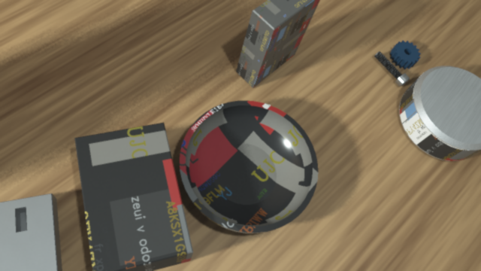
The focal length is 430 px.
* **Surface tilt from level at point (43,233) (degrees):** 0 degrees
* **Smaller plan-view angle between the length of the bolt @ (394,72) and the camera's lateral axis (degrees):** 52 degrees
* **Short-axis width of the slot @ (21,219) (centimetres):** 0.7 centimetres
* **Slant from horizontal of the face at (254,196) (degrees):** 0 degrees
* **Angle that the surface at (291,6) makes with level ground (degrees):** 0 degrees
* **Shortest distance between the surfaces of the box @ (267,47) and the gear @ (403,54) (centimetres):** 10.0 centimetres
